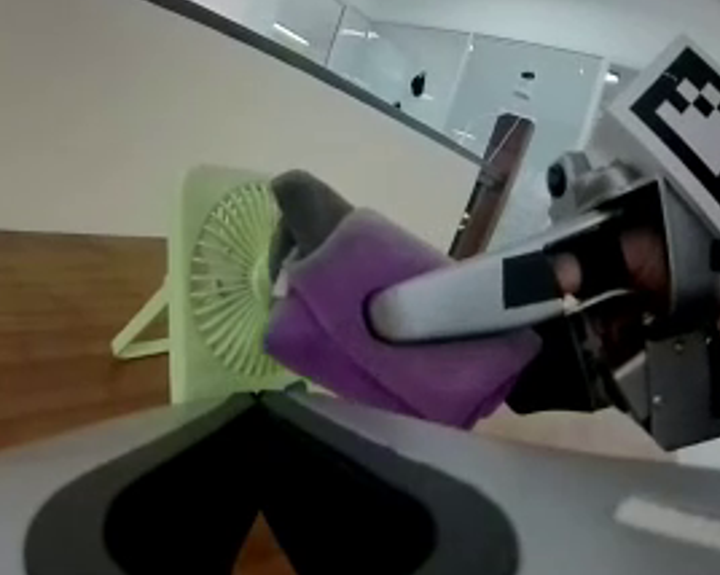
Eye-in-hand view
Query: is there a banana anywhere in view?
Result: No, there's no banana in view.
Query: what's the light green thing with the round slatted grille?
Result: It's a small fan on a stand.
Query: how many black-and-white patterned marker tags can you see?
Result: Just one
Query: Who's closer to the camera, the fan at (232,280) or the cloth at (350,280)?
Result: The cloth is the nearer one.
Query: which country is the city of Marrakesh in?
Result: Marrakesh is in Morocco.
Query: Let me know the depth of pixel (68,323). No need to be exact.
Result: Its depth is about 0.24 m.
